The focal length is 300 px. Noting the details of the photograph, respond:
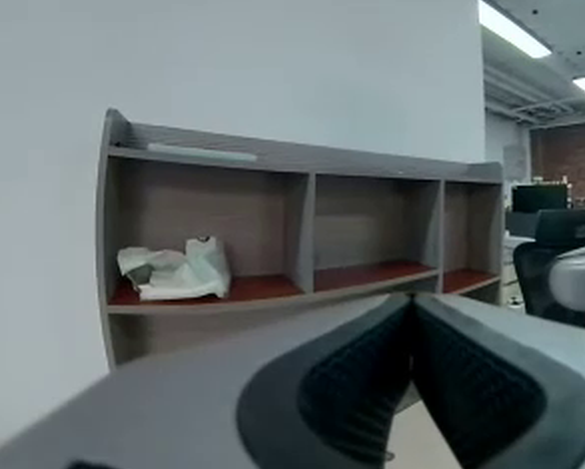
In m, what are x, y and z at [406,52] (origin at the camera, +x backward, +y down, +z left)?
(-0.679, -0.493, -0.284)

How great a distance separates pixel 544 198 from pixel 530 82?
6.939ft

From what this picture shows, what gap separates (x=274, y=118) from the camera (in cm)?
61.5

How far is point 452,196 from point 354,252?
0.349 m

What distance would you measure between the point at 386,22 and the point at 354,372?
33.19 inches

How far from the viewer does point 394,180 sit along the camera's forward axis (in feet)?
2.362

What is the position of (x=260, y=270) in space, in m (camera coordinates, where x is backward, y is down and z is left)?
(-0.651, 0.072, 0.064)

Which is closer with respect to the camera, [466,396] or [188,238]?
[466,396]

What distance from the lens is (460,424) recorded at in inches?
3.24

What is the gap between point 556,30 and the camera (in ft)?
5.487

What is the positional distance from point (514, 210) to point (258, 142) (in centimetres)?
293.1

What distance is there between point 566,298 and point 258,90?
0.620 m

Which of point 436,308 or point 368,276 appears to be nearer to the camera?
point 436,308

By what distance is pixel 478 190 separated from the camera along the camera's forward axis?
764mm

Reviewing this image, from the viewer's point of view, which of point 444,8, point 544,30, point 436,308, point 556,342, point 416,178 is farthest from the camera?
point 544,30

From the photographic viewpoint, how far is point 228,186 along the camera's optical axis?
1.994 feet

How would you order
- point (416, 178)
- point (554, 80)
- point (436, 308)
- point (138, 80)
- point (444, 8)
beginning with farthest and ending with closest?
point (554, 80) → point (444, 8) → point (416, 178) → point (138, 80) → point (436, 308)

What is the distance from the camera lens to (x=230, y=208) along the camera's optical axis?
615 millimetres

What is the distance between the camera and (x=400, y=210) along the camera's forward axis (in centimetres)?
73.9

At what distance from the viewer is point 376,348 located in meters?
0.094

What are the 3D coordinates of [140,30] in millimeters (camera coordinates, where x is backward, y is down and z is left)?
(-510, -354, 320)

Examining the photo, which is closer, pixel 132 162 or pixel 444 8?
pixel 132 162

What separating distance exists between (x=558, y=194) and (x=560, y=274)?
2924mm
